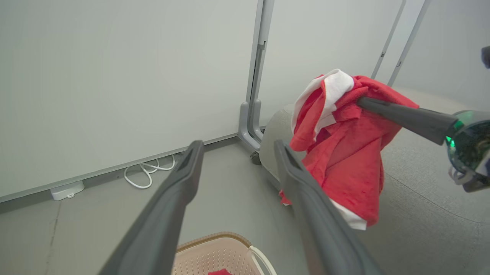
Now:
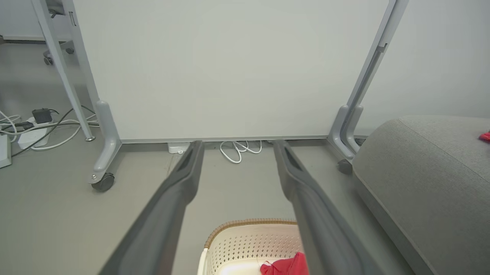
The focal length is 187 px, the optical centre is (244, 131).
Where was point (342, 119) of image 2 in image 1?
[246, 115]
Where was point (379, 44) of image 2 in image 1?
[259, 42]
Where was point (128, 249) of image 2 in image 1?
on the gripper
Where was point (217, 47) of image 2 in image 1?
[79, 64]
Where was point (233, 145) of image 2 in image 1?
[141, 167]
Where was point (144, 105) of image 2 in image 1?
out of view
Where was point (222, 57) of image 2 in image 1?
[90, 74]
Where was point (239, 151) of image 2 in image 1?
[149, 173]
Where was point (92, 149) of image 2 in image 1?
out of view
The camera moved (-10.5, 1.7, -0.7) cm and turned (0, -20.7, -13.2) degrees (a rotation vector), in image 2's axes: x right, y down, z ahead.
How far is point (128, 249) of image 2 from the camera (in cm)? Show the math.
Match in image 1: it moves with the camera, so can't triangulate
Depth by eye ≈ 5.2 cm
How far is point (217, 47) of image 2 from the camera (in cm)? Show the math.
Match in image 1: (79, 64)
Lens distortion: too large to triangulate
Depth by eye ≈ 59.9 cm
